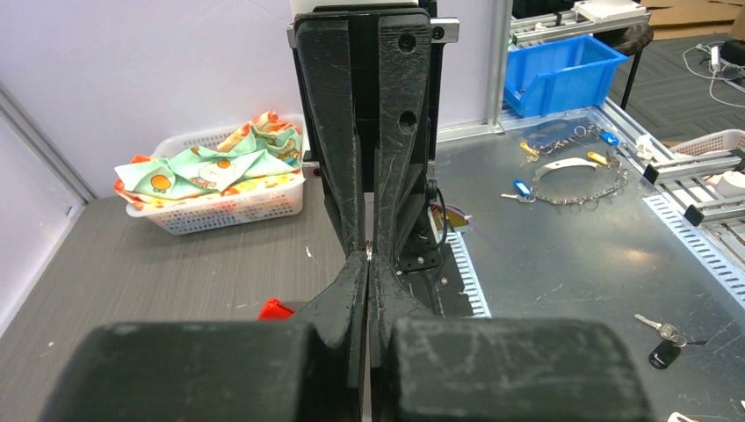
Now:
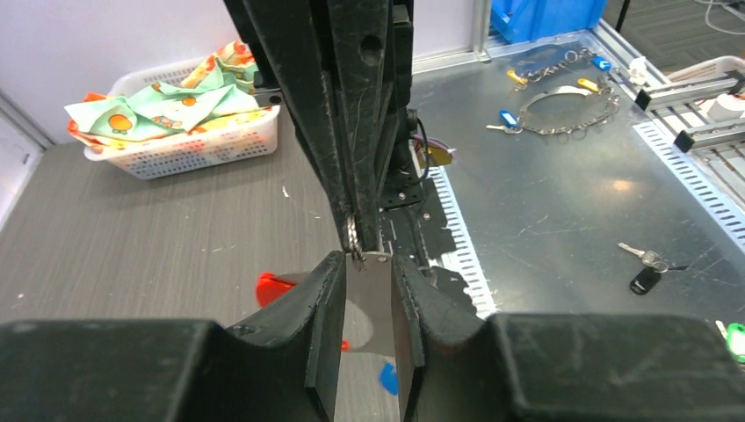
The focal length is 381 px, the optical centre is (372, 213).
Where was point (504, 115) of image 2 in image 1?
[518, 185]
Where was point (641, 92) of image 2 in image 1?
[649, 167]
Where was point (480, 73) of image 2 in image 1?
[495, 144]
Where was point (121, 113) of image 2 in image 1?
[162, 174]
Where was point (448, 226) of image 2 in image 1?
[465, 291]
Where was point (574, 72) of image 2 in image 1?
[583, 146]
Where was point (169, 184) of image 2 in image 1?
[198, 239]
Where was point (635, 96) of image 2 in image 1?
[643, 170]
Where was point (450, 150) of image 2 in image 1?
[466, 217]
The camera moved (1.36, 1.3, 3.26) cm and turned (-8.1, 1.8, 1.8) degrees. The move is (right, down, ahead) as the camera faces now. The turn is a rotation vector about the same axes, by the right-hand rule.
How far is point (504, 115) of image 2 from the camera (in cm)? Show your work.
In image 1: (518, 185)
Lens distortion: small
Corrected for the turn = (518, 185) rotated by (8.1, -1.8, -1.8) degrees = (506, 126)
Disparity in y = 126 - 115 = 11 px
Pixels from centre = 126 - 213 = -87 px
Depth = (focal length · move down - pixels from centre · move ahead) / disparity = (381 · 1.3 - (-87) · 3.26) / 11 = (495.3 - (-283.62)) / 11 = 778.92 / 11 = 70.8 cm
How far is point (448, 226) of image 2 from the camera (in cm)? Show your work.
In image 1: (465, 291)
Lens distortion: small
Corrected for the turn = (465, 291) rotated by (8.1, -1.8, -1.8) degrees = (452, 233)
Disparity in y = 233 - 226 = 7 px, too small to triangulate
Depth ≈ 58.2 cm
